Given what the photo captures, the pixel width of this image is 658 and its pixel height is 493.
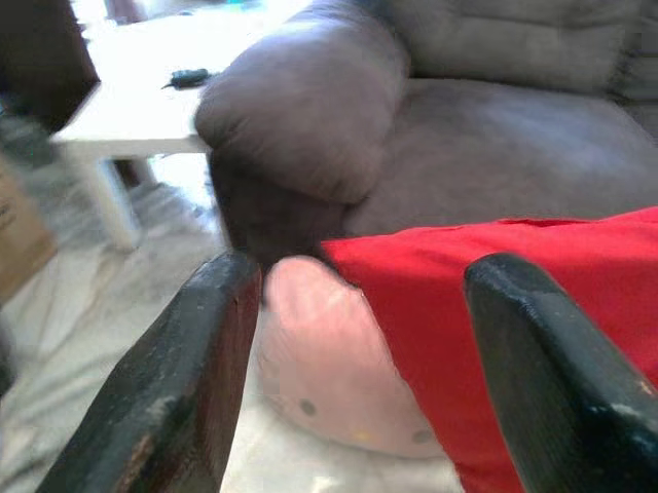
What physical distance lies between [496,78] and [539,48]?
0.099 metres

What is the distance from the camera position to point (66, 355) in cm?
88.5

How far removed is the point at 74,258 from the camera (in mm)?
1072

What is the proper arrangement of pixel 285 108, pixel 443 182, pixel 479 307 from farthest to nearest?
pixel 443 182 → pixel 285 108 → pixel 479 307

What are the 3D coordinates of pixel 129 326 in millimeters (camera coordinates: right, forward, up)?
(-462, 938, -190)

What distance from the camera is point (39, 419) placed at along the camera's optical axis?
0.797 metres

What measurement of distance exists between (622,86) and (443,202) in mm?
610

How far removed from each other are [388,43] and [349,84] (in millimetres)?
310

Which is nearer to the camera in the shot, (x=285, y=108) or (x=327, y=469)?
(x=285, y=108)

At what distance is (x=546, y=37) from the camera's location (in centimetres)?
86.6

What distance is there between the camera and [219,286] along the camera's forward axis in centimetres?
7.7

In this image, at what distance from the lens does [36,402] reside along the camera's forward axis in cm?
81.9

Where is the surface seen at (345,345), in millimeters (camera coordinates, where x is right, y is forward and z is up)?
(21, 619, -154)

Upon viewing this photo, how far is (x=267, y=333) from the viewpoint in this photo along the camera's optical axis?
701mm

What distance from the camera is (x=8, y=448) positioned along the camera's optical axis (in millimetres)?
762

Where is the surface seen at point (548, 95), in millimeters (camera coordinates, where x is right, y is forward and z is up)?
(458, 870, 313)

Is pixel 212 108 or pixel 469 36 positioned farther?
pixel 469 36

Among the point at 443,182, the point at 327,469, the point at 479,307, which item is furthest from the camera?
the point at 327,469

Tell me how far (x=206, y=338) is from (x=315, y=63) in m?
0.628

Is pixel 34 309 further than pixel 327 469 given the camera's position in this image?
Yes

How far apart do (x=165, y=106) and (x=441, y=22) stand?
643 mm

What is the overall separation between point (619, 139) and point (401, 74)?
16.87 inches

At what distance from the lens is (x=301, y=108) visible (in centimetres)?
54.6
